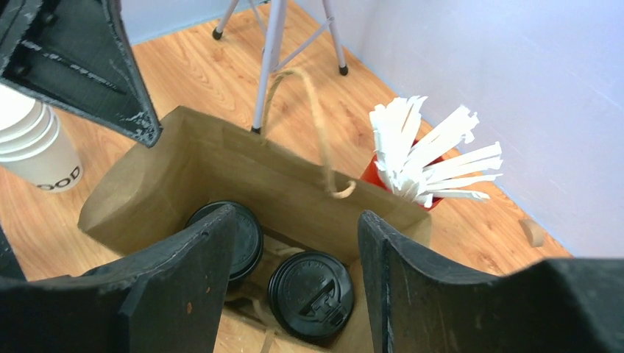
The axial distance from the jaws to the black lid located at (310, 284) is 0.04m.
